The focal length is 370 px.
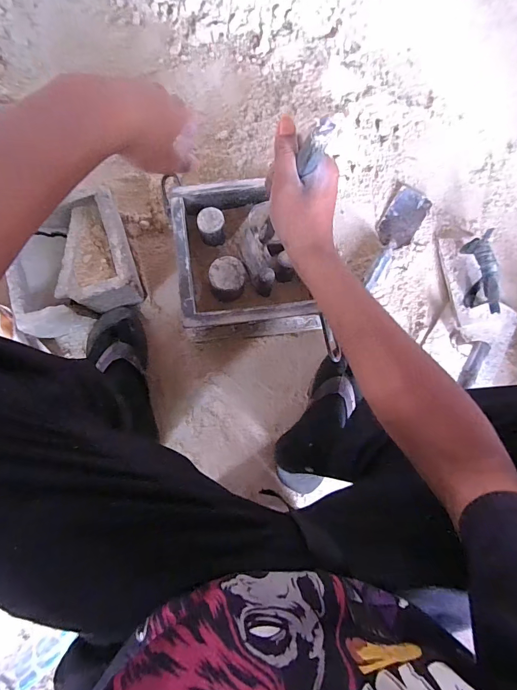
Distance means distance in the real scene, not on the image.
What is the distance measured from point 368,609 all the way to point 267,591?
3.24 inches

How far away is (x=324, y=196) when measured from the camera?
347mm

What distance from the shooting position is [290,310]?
0.587 m

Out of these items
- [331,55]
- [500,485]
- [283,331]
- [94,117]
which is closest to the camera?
[94,117]

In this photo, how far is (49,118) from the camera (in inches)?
8.94

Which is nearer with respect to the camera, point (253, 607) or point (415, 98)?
point (253, 607)

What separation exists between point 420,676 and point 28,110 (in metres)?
0.406

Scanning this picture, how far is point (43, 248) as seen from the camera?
2.051 feet

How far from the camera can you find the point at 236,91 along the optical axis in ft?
2.510

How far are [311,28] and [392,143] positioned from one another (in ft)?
0.962

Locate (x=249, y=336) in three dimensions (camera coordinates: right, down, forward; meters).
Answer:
(-0.021, -0.016, 0.683)

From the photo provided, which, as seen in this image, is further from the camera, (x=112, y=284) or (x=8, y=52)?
(x=8, y=52)

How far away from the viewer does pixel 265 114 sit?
741 millimetres

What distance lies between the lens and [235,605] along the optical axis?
0.260m

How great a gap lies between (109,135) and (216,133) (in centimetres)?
56.2

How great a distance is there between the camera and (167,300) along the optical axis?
27.15 inches

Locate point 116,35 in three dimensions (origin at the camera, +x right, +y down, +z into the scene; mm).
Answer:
(-302, -652, 757)

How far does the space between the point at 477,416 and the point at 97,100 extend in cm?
39.5

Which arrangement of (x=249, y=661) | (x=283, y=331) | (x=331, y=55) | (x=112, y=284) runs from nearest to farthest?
(x=249, y=661), (x=112, y=284), (x=283, y=331), (x=331, y=55)

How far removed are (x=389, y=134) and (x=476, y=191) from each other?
0.213 metres

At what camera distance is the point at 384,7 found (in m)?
0.810

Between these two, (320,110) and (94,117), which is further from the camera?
(320,110)

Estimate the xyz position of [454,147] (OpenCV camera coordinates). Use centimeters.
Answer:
(39.9, -40.8, 79.5)
